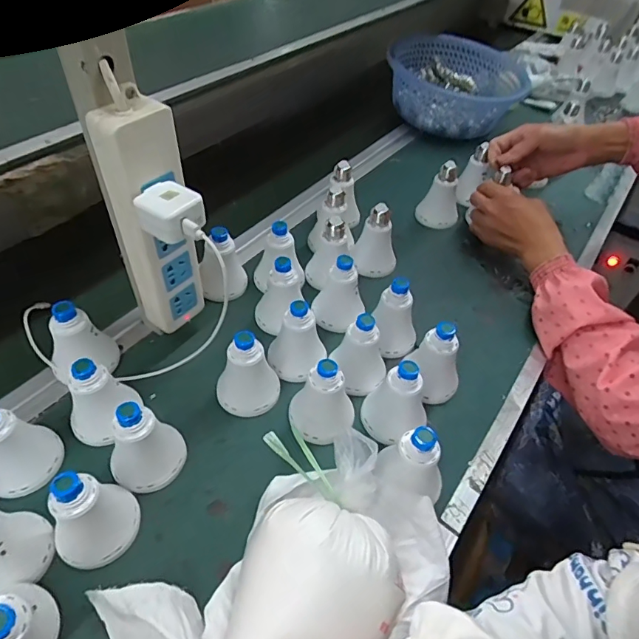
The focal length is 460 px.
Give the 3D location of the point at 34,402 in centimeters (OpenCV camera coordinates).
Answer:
(-28.8, 8.4, 46.5)

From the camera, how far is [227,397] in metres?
0.461

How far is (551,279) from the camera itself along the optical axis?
1.854 ft

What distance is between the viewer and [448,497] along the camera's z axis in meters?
0.417

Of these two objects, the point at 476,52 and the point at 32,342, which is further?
the point at 476,52

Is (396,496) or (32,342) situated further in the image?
(32,342)

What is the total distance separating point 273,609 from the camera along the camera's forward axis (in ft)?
1.012

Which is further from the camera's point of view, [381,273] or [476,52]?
[476,52]

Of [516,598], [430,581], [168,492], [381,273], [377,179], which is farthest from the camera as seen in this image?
[377,179]

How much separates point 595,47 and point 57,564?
1.649 metres

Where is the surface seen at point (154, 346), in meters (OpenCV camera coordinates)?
(-0.187, 0.031, 0.524)

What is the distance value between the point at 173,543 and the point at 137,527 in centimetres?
3.3

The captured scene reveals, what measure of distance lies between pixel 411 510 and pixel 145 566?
223 millimetres

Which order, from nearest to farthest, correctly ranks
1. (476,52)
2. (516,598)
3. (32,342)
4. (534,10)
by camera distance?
(516,598) → (32,342) → (476,52) → (534,10)

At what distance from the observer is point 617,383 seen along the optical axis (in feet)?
1.493

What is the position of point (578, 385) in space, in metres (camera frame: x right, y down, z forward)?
(0.291, 0.074, 0.518)

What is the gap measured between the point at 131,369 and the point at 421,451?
31.3 cm

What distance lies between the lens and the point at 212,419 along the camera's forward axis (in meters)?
0.467

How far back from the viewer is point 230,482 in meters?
0.416

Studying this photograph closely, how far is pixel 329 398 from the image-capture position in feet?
1.374

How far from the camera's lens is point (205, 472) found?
42.3cm

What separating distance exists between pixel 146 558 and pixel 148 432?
0.102 m

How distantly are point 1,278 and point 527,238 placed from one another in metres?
0.720
